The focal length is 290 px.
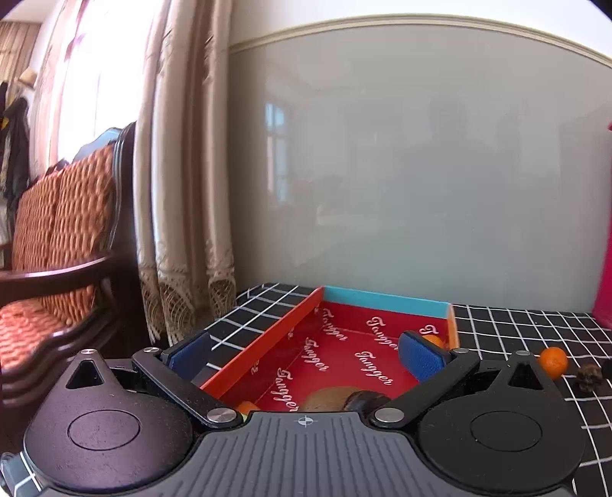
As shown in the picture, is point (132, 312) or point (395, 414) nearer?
point (395, 414)

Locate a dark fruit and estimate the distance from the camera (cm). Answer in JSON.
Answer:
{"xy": [367, 401], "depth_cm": 15.5}

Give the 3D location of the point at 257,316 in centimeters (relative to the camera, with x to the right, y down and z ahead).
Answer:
(-7.1, 7.8, 41.3)

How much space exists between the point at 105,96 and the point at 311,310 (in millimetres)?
1314

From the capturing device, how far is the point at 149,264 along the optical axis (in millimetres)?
515

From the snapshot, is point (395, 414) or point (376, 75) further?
point (376, 75)

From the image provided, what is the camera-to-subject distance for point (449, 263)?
47.3cm

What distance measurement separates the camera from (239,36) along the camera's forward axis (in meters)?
0.514

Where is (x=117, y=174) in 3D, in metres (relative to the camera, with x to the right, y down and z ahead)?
(-0.453, -0.215, 0.555)

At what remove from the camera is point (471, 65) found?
14.33 inches

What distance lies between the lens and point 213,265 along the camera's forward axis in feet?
1.851

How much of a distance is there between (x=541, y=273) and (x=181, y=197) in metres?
0.707

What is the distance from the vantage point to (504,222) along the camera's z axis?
0.416 metres

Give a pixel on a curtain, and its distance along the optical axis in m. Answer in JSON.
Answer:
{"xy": [184, 191], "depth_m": 0.515}

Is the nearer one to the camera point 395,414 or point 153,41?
point 395,414

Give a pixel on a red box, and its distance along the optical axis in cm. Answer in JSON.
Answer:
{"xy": [344, 356], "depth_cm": 31.1}

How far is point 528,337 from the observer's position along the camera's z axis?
0.312 meters

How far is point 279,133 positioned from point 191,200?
8.90 inches

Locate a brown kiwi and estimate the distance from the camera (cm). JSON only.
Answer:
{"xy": [329, 398], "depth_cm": 18.3}

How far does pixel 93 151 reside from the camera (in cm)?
66.5

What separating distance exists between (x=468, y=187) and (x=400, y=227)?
0.487 feet
